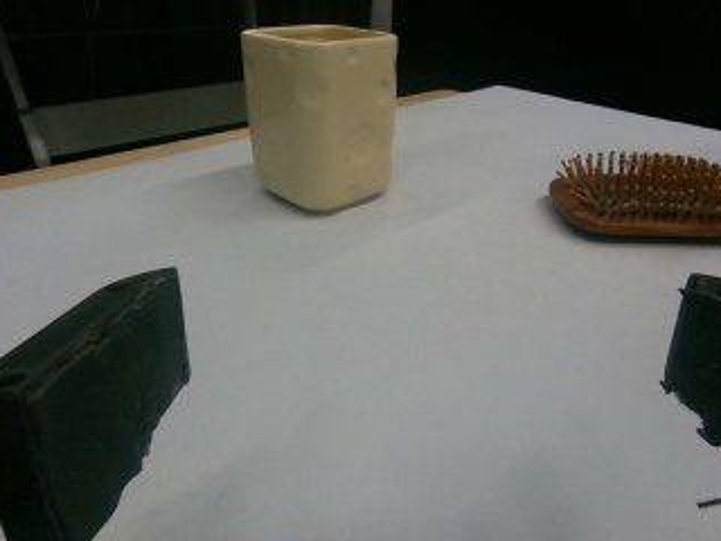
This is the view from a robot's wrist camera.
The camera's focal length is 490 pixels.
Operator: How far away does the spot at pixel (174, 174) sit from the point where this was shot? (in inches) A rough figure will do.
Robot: Maybe 16 in.
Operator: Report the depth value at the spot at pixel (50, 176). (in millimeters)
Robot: Approximately 436 mm.
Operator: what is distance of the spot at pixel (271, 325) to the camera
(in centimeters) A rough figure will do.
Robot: Somewhere near 24 cm.
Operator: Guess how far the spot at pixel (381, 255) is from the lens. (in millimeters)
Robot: It's roughly 294 mm from the lens.
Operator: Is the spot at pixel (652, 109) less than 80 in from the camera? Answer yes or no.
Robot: yes
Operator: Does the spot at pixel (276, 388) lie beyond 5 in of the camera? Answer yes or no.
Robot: yes
